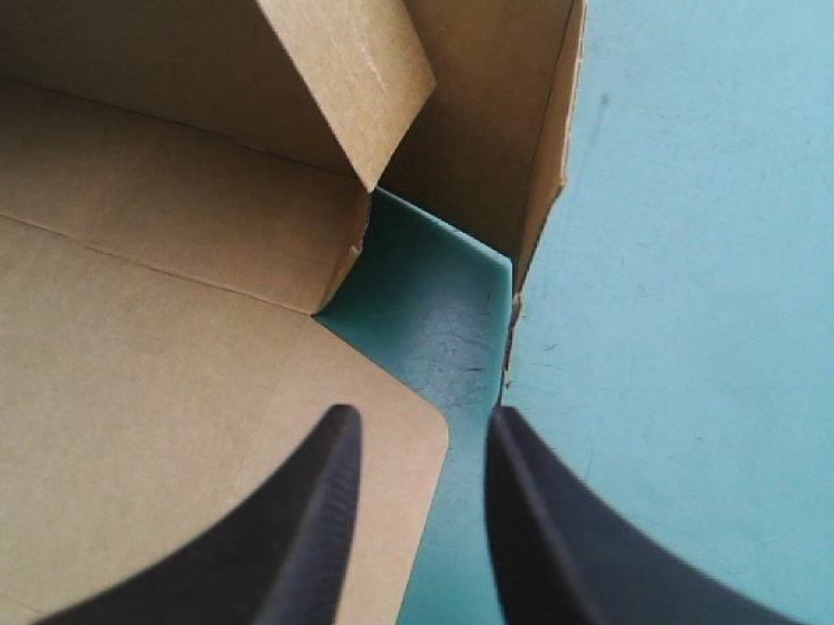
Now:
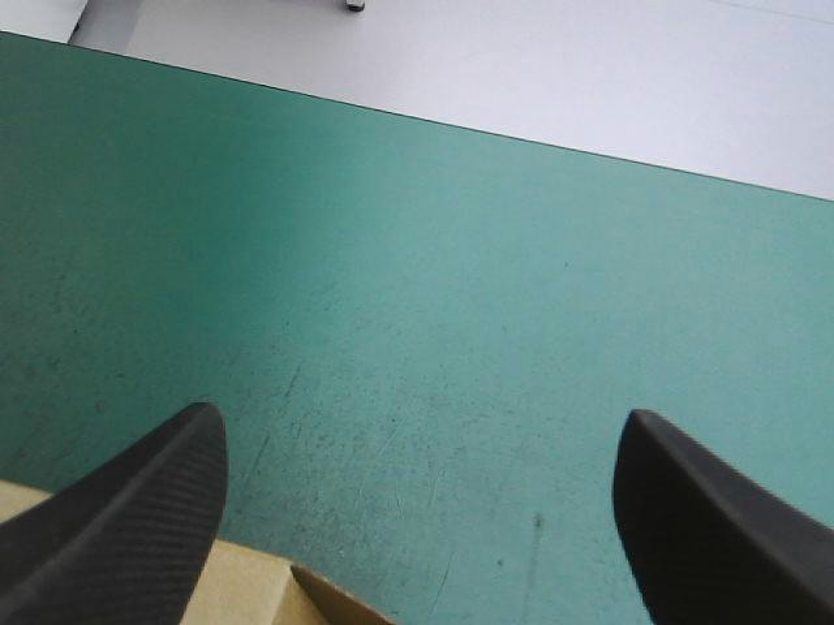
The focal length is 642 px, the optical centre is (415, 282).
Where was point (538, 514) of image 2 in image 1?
[607, 93]
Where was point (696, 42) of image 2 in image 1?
out of view
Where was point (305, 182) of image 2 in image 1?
out of view
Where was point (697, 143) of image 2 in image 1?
out of view
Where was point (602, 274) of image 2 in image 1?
out of view
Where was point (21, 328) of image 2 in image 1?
out of view
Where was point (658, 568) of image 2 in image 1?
on the gripper
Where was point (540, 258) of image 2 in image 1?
out of view
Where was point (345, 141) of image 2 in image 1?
out of view
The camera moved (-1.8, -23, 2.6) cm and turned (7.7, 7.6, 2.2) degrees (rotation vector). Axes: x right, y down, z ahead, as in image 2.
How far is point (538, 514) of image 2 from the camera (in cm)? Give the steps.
Match in image 1: (607, 93)
Lens distortion: small
Without the rotation = (607, 93) rotated by (-7.7, -7.6, -2.2) degrees = (508, 183)
Disparity in y = 183 − 514 = -331 px
Pixels from centre = 183 − 282 = -99 px
Depth = (focal length × move down − pixels from centre × move ahead) / disparity = (642 × (-23) − (-99) × 2.6) / (-331) = (-14766 − (-257.4)) / (-331) = -14508.6 / (-331) = 43.8 cm
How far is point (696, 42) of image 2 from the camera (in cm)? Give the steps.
Match in image 1: out of view, so can't triangulate
Depth ≈ 75.4 cm
